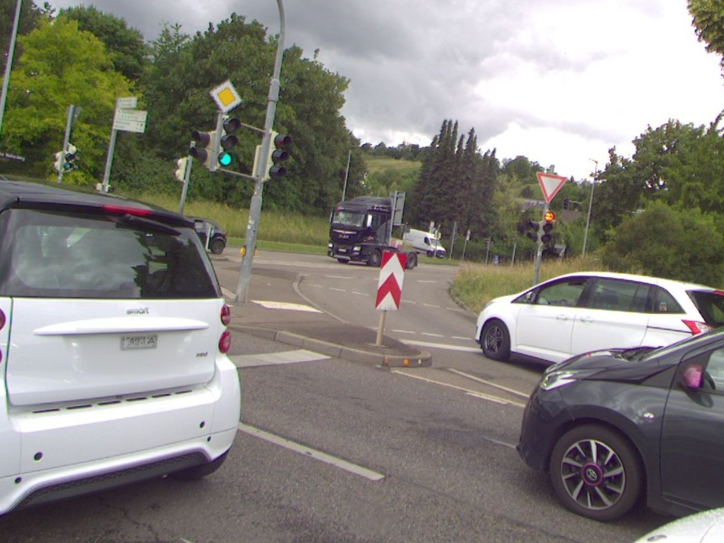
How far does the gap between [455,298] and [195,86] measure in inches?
1697

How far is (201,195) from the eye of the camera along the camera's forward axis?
55694 mm

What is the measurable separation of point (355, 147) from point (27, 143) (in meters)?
30.8

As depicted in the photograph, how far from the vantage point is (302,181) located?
63005mm

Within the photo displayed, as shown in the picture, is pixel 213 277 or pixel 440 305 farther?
pixel 440 305

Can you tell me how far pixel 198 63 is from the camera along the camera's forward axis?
57.2m

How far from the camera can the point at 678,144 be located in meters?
41.0

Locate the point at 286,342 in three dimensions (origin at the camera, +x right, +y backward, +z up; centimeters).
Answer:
(-98, -920, -90)

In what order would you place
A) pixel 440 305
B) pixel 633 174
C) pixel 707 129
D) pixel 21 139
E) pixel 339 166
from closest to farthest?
pixel 440 305 → pixel 707 129 → pixel 633 174 → pixel 21 139 → pixel 339 166

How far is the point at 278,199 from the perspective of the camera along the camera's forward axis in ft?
196

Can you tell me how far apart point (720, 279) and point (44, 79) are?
142ft

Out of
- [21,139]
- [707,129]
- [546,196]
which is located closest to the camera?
[546,196]

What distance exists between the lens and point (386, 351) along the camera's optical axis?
885 centimetres

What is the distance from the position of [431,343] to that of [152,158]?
48.6 m

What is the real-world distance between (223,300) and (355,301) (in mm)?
13633

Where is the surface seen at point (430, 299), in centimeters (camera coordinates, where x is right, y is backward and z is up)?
(226, -2218, -87)

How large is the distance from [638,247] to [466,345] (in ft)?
55.0

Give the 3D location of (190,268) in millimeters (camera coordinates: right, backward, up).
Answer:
(-862, -3573, 16)

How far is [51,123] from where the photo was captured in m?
47.1

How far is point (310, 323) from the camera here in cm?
1141

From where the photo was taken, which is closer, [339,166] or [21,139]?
[21,139]

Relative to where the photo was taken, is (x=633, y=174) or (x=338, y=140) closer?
(x=633, y=174)

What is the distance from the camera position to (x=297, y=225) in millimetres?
59280
